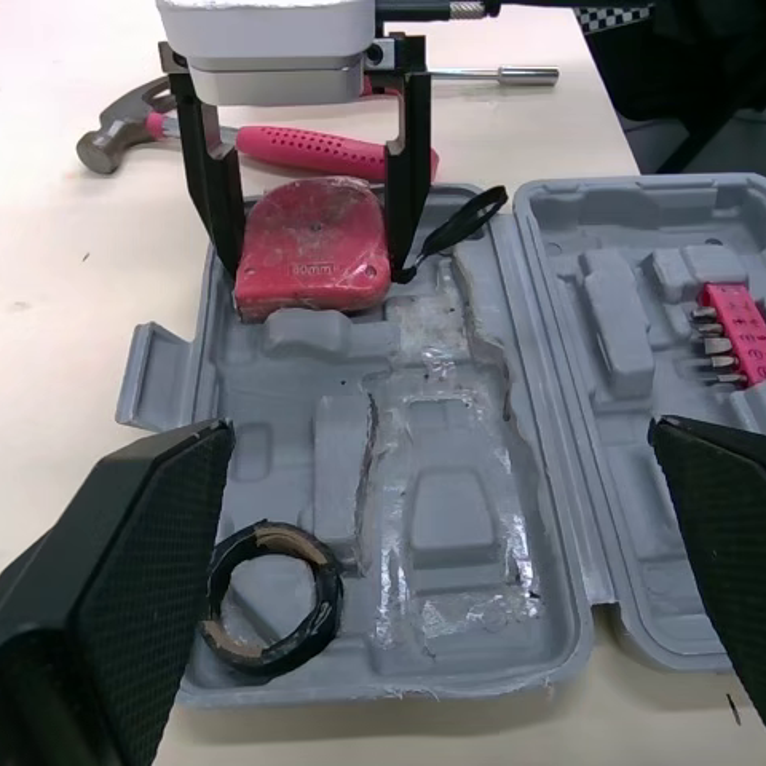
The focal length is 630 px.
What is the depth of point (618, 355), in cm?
22.2
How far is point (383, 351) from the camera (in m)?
0.240
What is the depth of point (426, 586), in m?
0.192
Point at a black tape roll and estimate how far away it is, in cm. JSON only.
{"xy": [267, 538], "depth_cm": 19.4}
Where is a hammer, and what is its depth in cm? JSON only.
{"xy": [122, 131], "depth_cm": 32.6}
